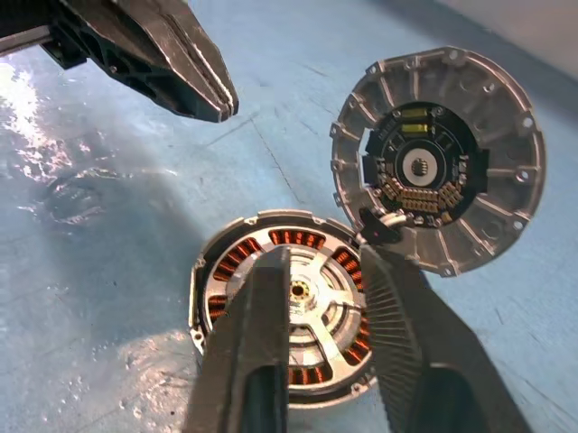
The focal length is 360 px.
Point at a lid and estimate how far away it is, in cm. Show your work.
Position in the image: (450, 153)
Edge pixels: (346, 99), (535, 211)
Size in the image = √((535 − 346)² + (211 − 99)²) = 220 px
Actual size ≈ 8.5 cm
Depth = focal length × actual size / size in the image = 360 × 8.5 / 220 = 13.9 cm
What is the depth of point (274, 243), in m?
0.177
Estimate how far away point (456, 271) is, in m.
0.141
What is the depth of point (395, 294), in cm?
7.7
